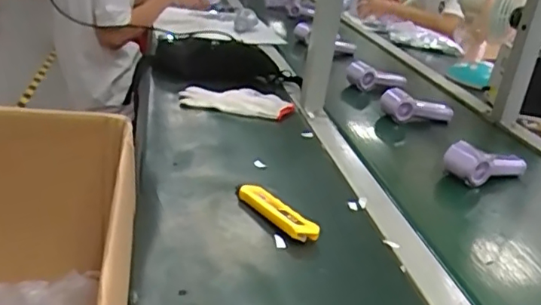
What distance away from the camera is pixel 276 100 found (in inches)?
44.51

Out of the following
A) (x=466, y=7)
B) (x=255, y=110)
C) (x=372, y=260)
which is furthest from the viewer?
(x=466, y=7)

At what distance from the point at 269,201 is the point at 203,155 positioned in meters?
0.20

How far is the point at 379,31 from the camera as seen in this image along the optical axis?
221.3 cm

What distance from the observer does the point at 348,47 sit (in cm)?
167.2

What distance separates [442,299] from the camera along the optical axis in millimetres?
593

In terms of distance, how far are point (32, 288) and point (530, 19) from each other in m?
1.06

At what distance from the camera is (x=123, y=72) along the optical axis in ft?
5.37

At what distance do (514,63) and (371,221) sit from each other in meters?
0.68

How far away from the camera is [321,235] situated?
66.3 cm

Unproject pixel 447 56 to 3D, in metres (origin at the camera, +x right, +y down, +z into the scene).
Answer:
(0.622, -0.338, 1.956)

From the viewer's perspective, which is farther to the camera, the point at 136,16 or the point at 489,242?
the point at 136,16

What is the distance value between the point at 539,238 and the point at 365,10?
130.0 cm

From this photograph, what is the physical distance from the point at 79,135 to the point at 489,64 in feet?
3.78

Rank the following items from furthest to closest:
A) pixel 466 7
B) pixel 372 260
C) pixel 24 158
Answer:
1. pixel 466 7
2. pixel 24 158
3. pixel 372 260

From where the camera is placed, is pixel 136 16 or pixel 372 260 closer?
pixel 372 260

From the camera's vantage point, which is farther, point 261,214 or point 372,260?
point 261,214

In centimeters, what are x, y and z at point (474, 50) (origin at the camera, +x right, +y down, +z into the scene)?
(57.2, -28.7, 156.1)

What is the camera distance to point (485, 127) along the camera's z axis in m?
1.29

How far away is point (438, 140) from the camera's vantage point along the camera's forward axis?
1.23 m

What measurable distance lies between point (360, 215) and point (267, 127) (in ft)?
1.06

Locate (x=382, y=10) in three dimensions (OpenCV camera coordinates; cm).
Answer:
(44.7, -56.8, 222.2)

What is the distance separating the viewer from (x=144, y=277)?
0.56 m
